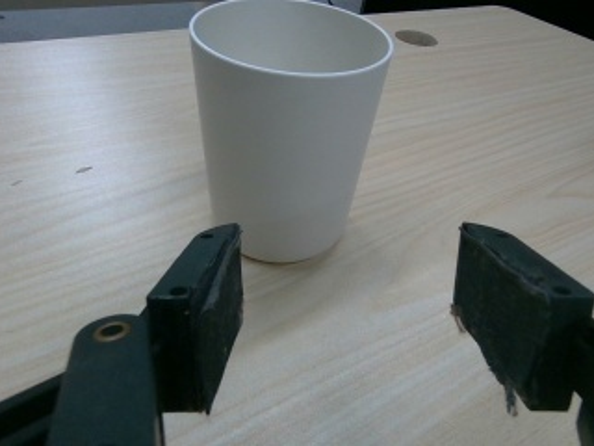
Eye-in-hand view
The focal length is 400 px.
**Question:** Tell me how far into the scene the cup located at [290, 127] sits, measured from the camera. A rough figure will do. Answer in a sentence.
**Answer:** From where the picture was taken, the cup located at [290, 127] is about 137 mm away.

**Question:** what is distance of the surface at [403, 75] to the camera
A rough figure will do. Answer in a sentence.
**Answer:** Along the camera's viewing axis, the surface at [403, 75] is 367 mm out.

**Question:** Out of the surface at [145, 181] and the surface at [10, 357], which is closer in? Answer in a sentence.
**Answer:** For the surface at [145, 181] versus the surface at [10, 357], closer to the camera is the surface at [10, 357].

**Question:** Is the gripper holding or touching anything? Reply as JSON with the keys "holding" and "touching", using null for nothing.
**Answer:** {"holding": null, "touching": null}

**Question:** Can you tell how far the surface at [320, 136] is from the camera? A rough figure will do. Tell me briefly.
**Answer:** The surface at [320, 136] is at a depth of 141 mm.

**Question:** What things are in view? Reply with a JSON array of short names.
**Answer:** ["white cup", "wooden table", "black gripper fingers"]

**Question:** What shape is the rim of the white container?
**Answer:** Round

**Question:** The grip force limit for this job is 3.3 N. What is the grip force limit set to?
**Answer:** 3.3 N

